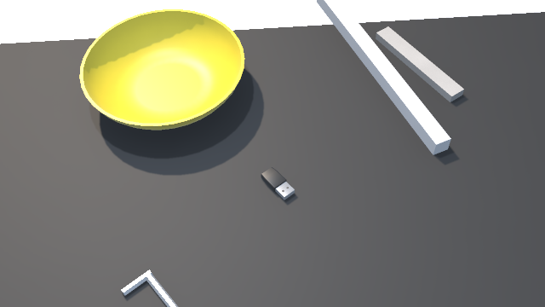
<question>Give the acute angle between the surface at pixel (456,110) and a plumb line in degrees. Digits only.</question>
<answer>90</answer>
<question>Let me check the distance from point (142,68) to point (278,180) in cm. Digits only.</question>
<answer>19.7</answer>
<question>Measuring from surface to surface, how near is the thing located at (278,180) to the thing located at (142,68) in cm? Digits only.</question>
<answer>7.2</answer>
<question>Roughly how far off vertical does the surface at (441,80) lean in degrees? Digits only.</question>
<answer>89</answer>
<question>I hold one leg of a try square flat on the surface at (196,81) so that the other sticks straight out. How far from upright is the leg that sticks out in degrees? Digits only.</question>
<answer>0</answer>
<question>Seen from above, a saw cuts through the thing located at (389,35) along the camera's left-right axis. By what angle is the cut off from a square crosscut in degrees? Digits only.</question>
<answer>32</answer>
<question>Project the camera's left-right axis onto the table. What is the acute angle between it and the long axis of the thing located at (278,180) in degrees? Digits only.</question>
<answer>51</answer>
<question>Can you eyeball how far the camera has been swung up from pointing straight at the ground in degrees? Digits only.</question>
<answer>37</answer>
